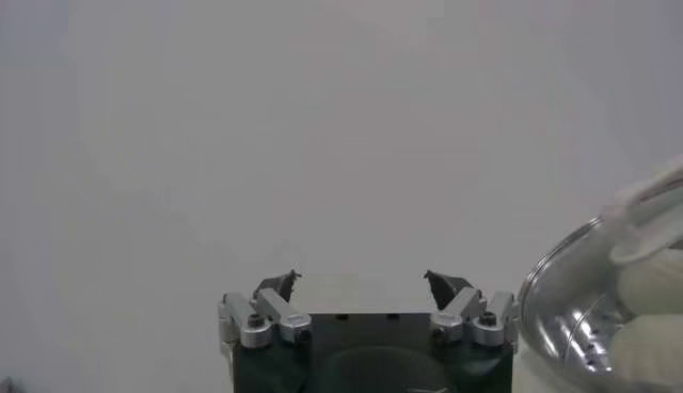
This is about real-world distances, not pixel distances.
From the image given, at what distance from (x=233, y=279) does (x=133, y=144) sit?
10.58 inches

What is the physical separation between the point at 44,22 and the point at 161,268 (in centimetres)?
43.4

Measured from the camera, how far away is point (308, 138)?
555mm

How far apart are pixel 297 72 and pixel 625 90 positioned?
52.3 cm

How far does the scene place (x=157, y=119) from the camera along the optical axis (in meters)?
0.56

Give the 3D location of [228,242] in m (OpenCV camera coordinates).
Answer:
(-0.186, 0.073, 0.569)

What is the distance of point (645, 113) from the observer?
555mm

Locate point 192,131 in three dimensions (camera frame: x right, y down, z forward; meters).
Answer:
(-0.239, -0.105, 0.556)

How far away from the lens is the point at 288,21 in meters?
0.54

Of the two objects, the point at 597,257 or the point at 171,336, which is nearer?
the point at 597,257

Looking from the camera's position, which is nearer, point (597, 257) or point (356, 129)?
point (597, 257)

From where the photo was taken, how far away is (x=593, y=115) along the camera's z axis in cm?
55.6

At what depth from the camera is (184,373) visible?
0.59 m

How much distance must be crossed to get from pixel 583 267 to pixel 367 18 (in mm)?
448

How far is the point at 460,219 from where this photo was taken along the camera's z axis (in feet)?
1.87

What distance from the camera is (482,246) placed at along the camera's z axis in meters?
0.58

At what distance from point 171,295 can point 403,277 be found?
0.39 meters

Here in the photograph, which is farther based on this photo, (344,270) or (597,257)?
(344,270)

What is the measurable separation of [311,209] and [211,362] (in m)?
0.31

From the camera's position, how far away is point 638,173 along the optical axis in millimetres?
561

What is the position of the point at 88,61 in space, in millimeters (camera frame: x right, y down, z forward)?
(-407, -217, 554)
